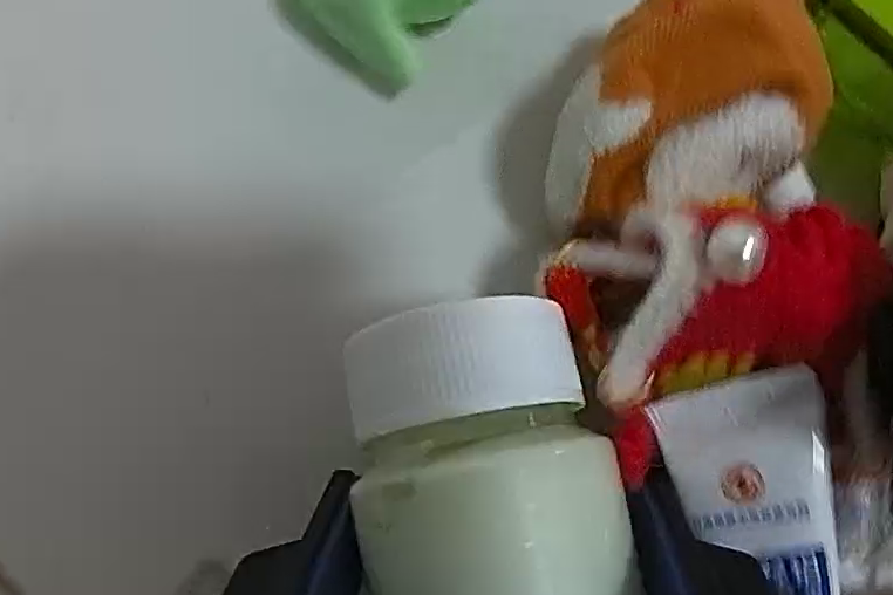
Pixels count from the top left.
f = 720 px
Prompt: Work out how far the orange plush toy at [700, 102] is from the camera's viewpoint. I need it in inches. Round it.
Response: 4

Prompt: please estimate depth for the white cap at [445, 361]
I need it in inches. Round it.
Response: 4

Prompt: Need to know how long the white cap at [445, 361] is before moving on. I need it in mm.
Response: 33

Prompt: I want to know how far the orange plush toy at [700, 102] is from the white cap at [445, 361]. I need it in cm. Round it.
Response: 6

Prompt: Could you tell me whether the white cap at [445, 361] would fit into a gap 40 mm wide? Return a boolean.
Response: true

